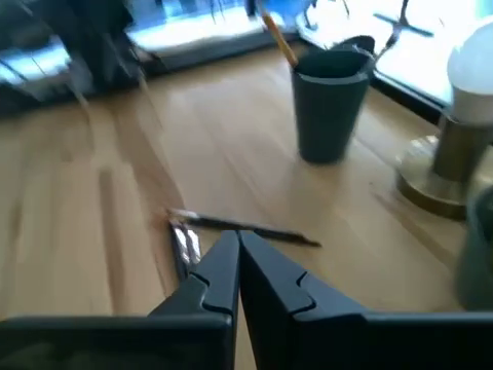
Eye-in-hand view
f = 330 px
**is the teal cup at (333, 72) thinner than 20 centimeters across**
yes

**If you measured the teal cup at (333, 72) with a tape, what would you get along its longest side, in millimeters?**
119 millimeters

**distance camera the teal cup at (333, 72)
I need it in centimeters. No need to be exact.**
35 centimeters

